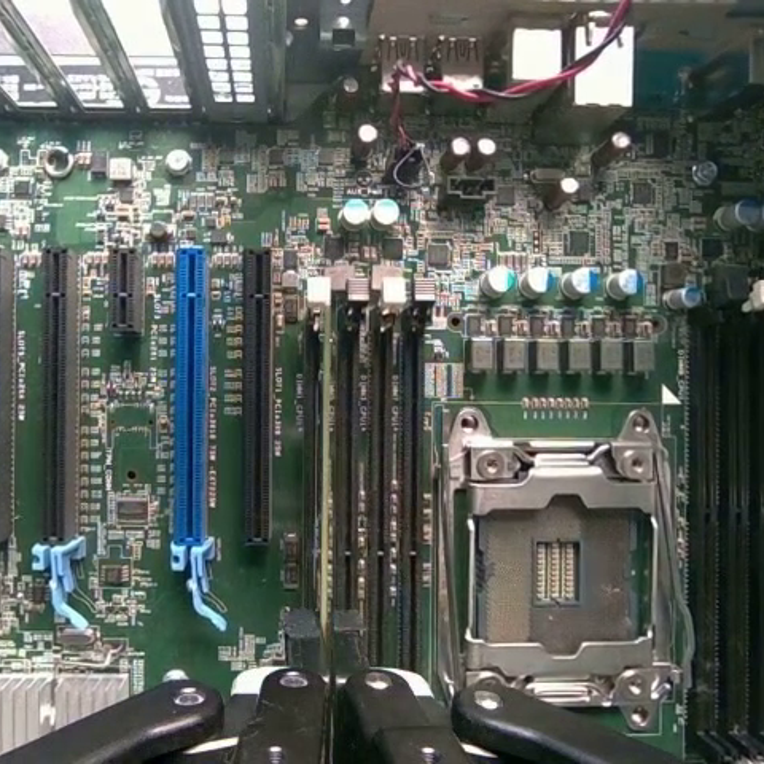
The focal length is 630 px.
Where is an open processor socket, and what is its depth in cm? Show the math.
Position in the image: (557, 557)
Endpoints: (439, 566), (678, 571)
Apparent size = √((678 − 439)² + (571 − 566)²) = 239 px
Real size ≈ 7.8 cm
Depth = focal length × real size / apparent size = 630 × 7.8 / 239 = 20.6 cm
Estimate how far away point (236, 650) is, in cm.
19.9
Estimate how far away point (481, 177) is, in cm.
19.1
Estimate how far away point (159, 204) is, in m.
0.200
